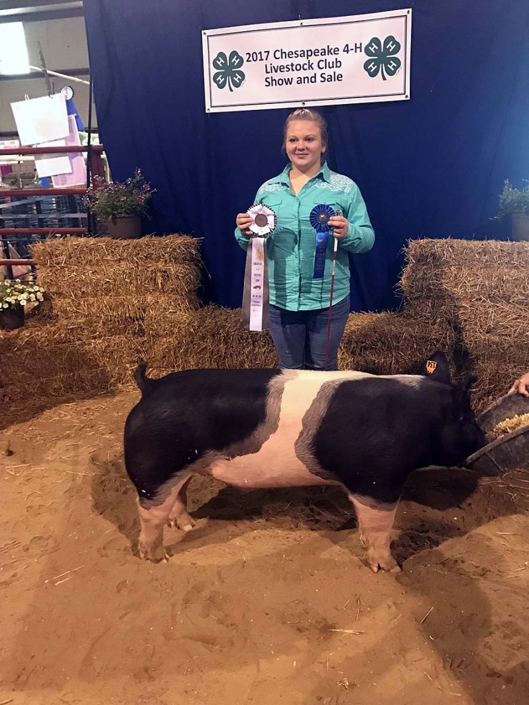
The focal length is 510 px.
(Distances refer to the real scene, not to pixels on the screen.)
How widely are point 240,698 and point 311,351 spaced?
1691mm

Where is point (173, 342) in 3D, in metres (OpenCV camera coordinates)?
(-0.76, -0.08, 4.22)

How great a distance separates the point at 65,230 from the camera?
16.1ft

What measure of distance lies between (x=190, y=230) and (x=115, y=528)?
2.83m

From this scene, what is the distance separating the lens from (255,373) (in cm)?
229

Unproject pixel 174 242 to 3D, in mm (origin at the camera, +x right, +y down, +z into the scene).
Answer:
(-748, -913, 4195)

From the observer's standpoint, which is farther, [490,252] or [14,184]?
[14,184]

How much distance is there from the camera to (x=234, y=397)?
7.09ft

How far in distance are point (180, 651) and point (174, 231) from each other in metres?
3.57

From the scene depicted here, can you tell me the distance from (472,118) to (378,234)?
1.10m

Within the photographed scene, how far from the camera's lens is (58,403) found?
13.7 ft

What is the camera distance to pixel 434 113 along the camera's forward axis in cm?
396

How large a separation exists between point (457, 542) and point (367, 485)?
692 mm

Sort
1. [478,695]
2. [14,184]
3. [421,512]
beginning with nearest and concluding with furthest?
[478,695] < [421,512] < [14,184]

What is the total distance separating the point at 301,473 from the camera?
223 cm

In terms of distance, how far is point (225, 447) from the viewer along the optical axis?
2.18 meters

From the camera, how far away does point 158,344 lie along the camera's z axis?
4.27 metres

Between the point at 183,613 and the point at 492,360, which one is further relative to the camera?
the point at 492,360

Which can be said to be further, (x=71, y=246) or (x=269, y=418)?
(x=71, y=246)

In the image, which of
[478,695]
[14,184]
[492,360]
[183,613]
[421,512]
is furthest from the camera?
[14,184]

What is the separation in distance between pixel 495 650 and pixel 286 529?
1042mm

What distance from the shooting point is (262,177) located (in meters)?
4.38

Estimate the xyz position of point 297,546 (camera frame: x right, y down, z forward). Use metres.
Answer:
(0.16, 0.94, 2.45)
